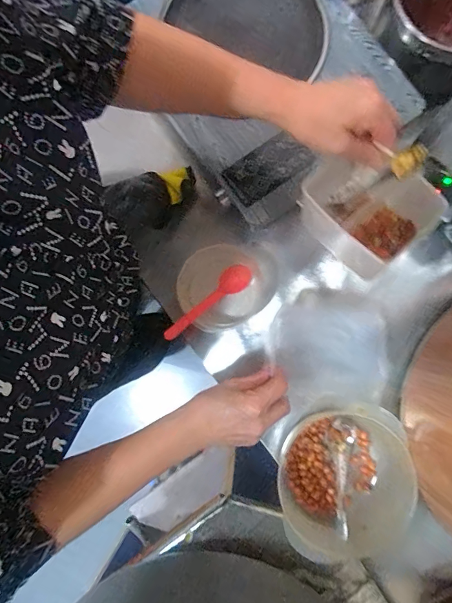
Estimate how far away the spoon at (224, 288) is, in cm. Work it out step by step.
Edge pixels: (163, 335), (251, 272)
Actual span across the line of sight ≈ 14.7 cm
Span in the image = √((251 − 163)² + (335 − 272)²) = 108 px
Focal length ≈ 390 px
Distance = focal length × actual span ÷ span in the image = 390 × 14.7 ÷ 108 = 53.1 cm
